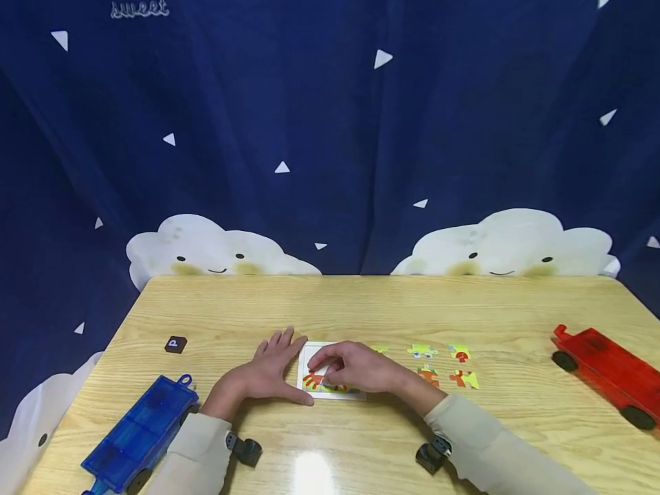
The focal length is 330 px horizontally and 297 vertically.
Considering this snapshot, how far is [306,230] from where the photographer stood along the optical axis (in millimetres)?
620

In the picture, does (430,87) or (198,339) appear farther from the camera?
(198,339)

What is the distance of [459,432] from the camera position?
395mm

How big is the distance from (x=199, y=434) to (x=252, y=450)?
9.0 cm

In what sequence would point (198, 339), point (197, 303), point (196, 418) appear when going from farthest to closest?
1. point (197, 303)
2. point (198, 339)
3. point (196, 418)

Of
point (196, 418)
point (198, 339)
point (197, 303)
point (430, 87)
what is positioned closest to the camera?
point (196, 418)

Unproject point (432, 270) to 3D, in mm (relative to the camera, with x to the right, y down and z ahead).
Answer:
(215, 54, 730)

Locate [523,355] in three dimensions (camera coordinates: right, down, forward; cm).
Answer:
(31.3, 19.7, 58.6)

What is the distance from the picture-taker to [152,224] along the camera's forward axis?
610 millimetres

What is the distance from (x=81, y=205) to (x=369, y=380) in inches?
22.40

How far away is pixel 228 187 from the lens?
1.775 ft

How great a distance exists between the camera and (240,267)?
0.722m

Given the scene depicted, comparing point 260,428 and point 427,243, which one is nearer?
point 260,428

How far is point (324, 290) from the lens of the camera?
704 mm

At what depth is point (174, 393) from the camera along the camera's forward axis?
1.549 ft

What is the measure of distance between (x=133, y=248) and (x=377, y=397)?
1.864ft

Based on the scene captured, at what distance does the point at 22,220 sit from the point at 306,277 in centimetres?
50.7

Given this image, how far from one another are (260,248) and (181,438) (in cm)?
38.1

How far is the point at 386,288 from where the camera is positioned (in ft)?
2.322

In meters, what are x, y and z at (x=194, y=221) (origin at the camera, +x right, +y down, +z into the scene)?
(-0.259, -0.055, 0.603)

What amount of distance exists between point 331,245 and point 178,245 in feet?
1.055

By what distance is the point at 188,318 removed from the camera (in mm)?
643
